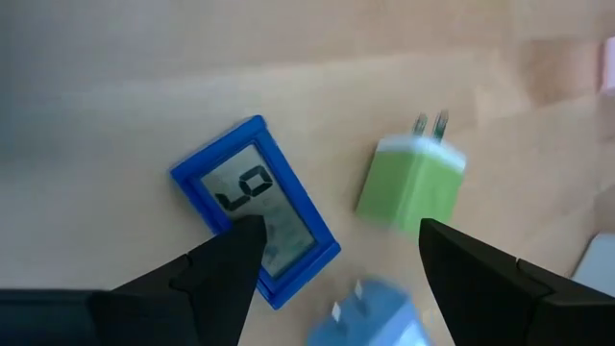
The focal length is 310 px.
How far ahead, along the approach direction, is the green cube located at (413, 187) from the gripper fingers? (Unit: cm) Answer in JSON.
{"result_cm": 1.7}
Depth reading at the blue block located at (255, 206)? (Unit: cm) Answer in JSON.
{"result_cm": 10.6}
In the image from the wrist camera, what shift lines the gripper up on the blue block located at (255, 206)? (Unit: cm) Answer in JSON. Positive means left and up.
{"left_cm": 2.9, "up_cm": 1.0}
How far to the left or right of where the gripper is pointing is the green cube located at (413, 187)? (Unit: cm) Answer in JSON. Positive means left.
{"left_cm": -3.1}
